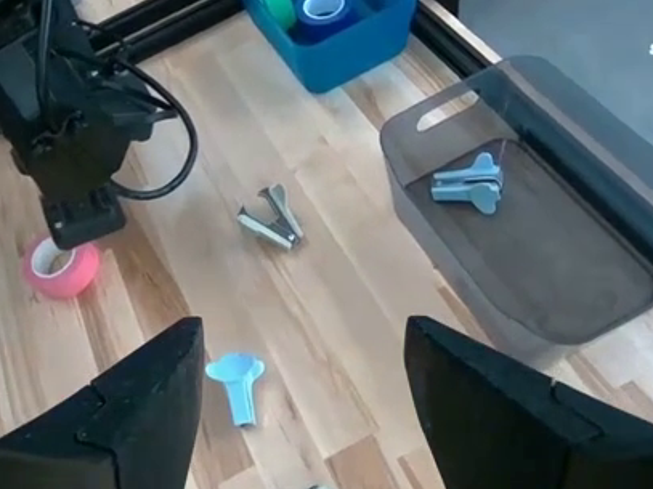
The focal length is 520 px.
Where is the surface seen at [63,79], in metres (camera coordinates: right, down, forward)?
(-0.152, -0.096, 0.286)

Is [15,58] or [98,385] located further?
[15,58]

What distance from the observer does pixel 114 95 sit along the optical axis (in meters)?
0.317

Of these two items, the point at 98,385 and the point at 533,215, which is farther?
the point at 533,215

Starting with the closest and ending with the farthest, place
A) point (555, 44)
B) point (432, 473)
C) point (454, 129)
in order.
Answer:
point (432, 473)
point (454, 129)
point (555, 44)

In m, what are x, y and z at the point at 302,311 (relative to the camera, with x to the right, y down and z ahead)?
(-0.020, 0.053, 0.413)

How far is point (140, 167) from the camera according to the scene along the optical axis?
1.660 feet

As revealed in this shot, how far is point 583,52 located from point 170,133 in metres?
1.521

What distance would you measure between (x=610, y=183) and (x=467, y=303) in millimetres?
134

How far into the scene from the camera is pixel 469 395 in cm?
8.3

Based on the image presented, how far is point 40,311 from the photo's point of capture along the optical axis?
438 mm

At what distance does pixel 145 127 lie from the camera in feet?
1.114

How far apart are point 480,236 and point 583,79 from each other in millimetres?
1401

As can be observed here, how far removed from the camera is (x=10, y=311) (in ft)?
1.446

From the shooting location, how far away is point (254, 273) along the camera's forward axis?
434 mm

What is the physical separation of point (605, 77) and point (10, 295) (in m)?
1.657

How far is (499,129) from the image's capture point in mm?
471
